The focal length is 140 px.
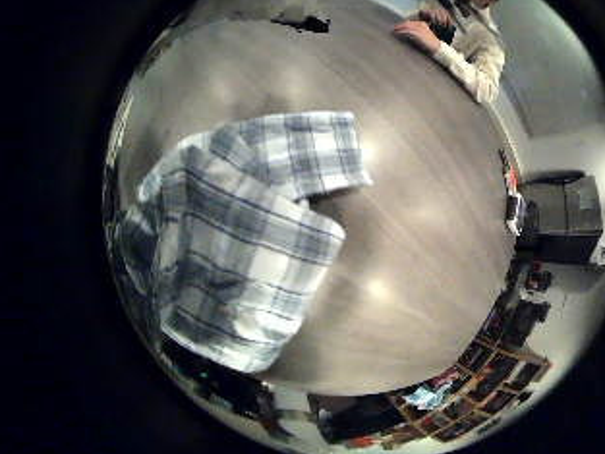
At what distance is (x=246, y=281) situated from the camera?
5.29 inches

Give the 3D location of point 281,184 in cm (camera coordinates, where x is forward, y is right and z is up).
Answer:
(17.7, -2.7, 5.0)

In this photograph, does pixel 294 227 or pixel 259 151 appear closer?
pixel 294 227

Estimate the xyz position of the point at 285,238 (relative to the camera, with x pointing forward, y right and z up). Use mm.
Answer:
(139, -16, -10)

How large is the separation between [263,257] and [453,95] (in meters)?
0.578

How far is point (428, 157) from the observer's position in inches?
6.87

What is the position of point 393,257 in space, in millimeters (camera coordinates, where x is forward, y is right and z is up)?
(200, 138, -55)

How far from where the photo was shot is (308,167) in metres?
0.176

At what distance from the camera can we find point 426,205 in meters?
0.186

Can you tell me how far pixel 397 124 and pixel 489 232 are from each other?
0.434m

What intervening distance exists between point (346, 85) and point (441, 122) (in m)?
0.234

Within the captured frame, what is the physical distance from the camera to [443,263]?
19.9 cm

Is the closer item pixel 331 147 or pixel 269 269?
pixel 269 269

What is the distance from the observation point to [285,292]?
0.144 metres

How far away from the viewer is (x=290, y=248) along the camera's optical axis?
140mm

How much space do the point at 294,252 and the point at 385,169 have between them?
0.577ft

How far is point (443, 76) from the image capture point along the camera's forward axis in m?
0.130

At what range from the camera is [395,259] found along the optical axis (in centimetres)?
20.0

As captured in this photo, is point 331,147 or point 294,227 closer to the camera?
point 294,227

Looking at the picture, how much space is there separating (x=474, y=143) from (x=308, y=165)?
0.462 m

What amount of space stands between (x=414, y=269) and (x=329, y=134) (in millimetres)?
265
